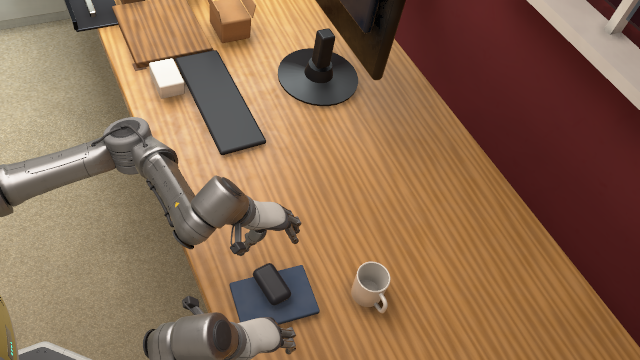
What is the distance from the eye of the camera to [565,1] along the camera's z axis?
1.826 m

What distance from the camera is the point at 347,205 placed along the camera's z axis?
1683mm

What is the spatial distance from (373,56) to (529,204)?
1.196 meters

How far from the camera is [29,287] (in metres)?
2.212

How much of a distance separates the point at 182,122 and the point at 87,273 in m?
0.890

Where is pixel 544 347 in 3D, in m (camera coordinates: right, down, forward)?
(0.584, 0.436, 1.499)

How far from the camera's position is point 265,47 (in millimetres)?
2048

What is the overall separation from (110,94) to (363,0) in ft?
5.864

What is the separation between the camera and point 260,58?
79.12 inches

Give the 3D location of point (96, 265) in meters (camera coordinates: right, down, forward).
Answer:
(-0.894, 0.342, 2.306)

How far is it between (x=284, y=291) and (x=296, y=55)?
925 millimetres

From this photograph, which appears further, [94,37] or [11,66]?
[94,37]

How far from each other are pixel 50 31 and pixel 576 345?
2.893m

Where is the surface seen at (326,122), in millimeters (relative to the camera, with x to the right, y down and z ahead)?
(21, -187, 1871)

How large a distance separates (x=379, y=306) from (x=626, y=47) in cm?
107.8

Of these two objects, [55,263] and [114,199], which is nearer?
[55,263]

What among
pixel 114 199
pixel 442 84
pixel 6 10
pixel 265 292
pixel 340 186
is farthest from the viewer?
pixel 6 10

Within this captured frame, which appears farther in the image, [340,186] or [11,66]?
[11,66]

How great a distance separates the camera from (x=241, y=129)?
1777 millimetres

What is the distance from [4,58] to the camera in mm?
2906

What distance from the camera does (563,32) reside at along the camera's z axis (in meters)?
1.776

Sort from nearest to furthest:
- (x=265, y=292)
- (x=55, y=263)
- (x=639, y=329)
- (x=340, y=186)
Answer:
(x=265, y=292)
(x=340, y=186)
(x=639, y=329)
(x=55, y=263)

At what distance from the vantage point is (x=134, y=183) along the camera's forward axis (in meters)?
2.567
